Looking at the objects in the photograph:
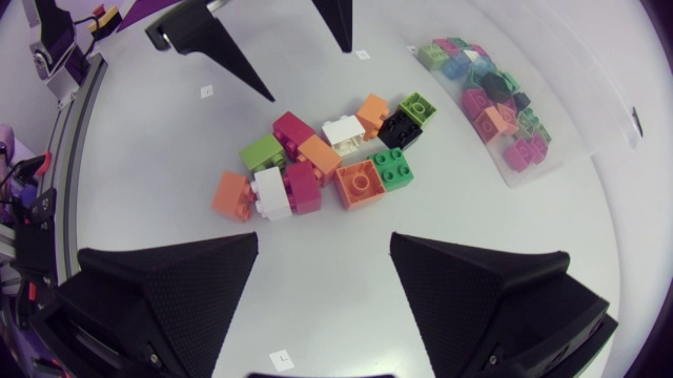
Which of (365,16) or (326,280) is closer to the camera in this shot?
(326,280)

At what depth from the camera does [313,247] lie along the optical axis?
0.185 m

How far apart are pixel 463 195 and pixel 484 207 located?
30 millimetres

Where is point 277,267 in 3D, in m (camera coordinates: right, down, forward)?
(-0.039, 0.071, 0.177)

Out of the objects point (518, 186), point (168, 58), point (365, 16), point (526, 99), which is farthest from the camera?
point (365, 16)

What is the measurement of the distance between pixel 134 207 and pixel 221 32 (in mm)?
190

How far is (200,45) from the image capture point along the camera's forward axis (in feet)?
0.370

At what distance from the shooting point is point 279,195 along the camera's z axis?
0.168 meters

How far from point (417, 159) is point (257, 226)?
0.162m

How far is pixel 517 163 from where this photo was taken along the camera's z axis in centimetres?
19.5

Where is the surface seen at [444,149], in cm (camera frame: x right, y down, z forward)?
(12.4, -2.9, 23.1)

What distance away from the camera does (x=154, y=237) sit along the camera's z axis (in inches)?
6.87

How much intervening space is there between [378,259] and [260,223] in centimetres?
10.1

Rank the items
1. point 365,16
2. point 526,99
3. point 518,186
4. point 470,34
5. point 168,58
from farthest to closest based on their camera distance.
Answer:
point 365,16, point 168,58, point 518,186, point 470,34, point 526,99

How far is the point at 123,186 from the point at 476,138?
40.6 centimetres

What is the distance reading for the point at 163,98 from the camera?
0.237 meters

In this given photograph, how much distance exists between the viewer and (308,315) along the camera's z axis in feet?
0.537

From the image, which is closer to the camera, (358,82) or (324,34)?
(358,82)

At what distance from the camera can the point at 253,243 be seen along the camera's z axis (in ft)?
0.333

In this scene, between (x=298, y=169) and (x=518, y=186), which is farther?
(x=518, y=186)

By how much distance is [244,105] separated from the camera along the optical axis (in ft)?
0.772

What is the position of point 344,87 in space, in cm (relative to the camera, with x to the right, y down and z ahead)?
(1.9, -10.0, 25.3)

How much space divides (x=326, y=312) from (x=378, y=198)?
9.9 centimetres
